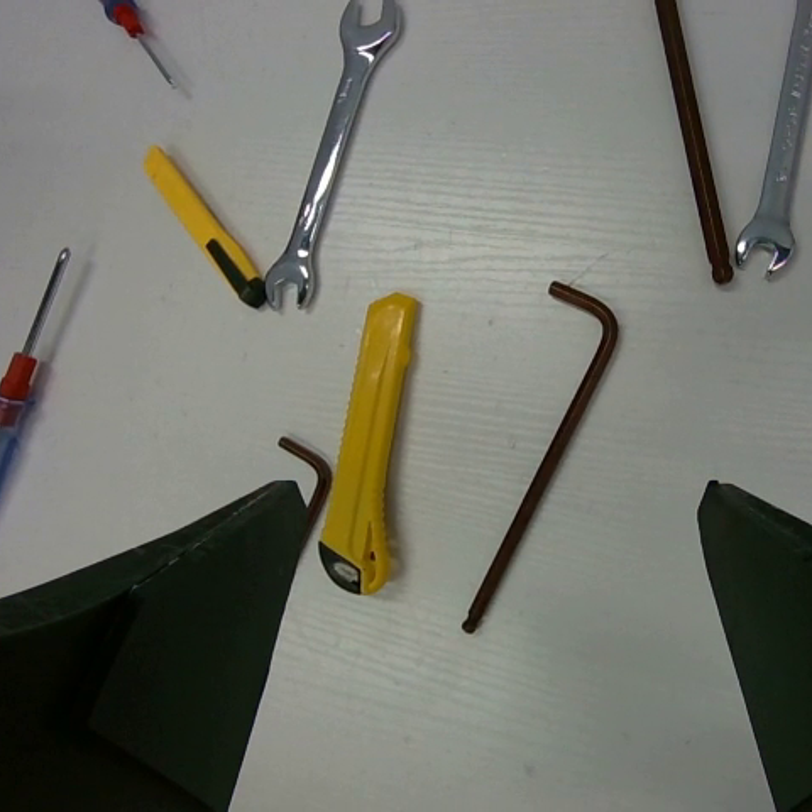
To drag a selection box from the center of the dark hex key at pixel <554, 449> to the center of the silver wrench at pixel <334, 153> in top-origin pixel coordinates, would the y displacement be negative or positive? Negative
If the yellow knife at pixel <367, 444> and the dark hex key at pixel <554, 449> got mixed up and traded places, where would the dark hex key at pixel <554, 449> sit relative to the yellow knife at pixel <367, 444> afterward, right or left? Left
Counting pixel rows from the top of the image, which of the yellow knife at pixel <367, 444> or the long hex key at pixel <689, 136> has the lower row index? The long hex key
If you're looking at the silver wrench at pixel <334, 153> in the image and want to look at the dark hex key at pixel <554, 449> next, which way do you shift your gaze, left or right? Right
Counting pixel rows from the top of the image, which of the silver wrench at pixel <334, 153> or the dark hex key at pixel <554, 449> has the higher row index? The dark hex key
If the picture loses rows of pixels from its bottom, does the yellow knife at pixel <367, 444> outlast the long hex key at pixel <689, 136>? No
